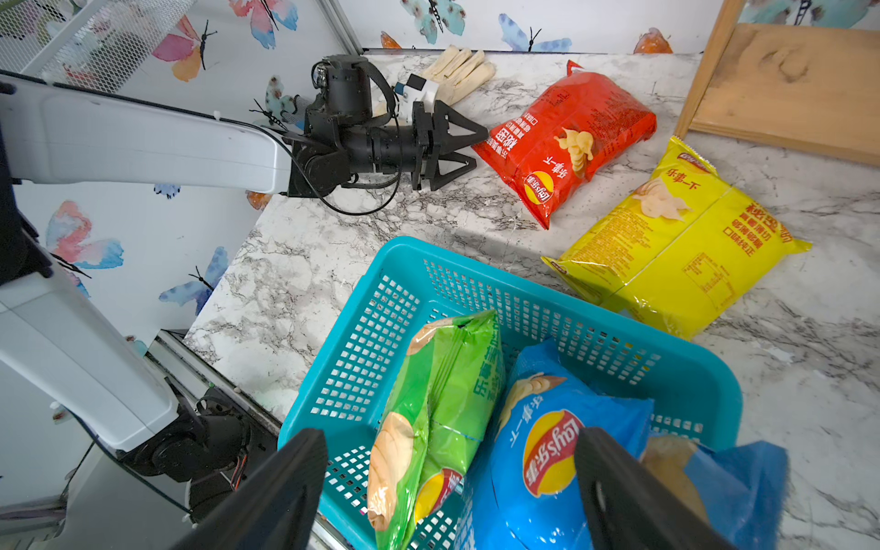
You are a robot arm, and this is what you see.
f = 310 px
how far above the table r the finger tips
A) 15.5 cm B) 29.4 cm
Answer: B)
